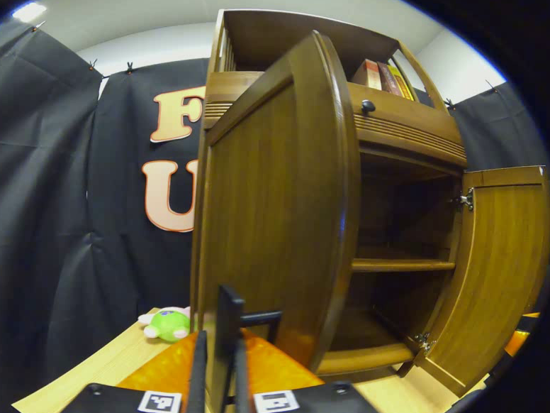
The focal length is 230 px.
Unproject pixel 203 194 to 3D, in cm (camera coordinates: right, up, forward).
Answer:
(-11.5, 2.4, 35.4)

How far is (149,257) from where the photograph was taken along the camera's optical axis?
0.840m

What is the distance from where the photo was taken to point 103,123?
2.503ft

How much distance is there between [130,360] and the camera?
35.9 centimetres

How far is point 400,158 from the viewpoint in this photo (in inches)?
15.41

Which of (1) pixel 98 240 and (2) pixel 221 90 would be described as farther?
(1) pixel 98 240

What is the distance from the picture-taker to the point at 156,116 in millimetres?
845

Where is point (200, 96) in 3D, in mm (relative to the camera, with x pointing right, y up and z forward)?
(-292, 562, 862)

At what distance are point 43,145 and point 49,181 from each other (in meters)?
0.165

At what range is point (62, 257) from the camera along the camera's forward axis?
536 mm

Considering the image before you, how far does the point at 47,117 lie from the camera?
1.497 ft

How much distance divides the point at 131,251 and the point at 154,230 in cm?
17.6

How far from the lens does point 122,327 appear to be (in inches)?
28.63

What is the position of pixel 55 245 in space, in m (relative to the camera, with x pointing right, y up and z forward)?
(-0.766, -0.139, 0.512)

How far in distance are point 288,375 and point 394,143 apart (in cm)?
43.9

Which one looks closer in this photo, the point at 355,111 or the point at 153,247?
the point at 355,111

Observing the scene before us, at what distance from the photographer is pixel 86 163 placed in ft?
2.287

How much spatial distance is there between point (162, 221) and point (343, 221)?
33.06 inches

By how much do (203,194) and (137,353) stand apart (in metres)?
0.528

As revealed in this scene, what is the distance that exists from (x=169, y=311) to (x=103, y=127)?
0.942 metres

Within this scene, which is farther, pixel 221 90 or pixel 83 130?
pixel 83 130
